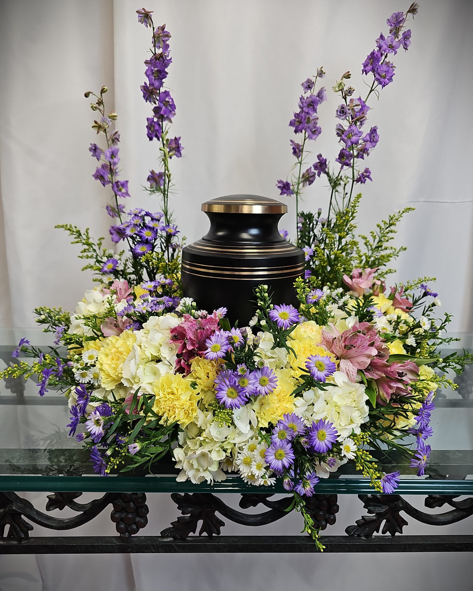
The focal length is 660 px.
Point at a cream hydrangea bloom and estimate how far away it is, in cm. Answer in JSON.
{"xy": [336, 405], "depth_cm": 81.3}
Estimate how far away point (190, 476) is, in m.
0.793
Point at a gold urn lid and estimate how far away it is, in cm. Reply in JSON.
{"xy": [244, 205], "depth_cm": 91.5}
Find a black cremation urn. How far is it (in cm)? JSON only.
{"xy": [241, 257], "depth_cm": 90.1}
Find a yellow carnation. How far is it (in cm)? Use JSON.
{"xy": [276, 400], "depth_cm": 80.5}
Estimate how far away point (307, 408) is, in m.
0.814
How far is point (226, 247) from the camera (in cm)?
92.3
